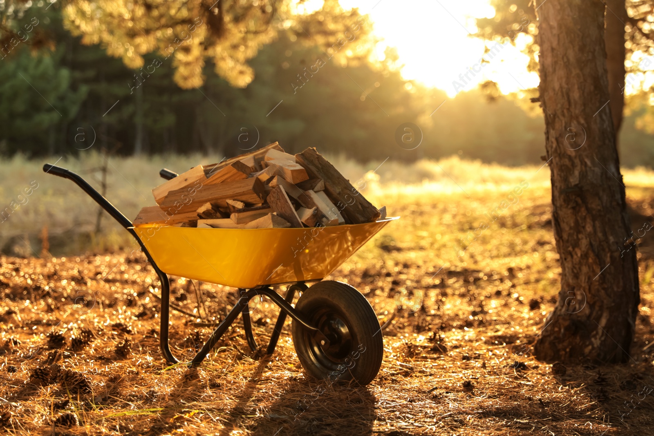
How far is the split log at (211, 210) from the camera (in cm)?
244.7
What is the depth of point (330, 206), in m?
2.371
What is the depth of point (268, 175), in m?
2.365
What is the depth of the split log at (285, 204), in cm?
225.8
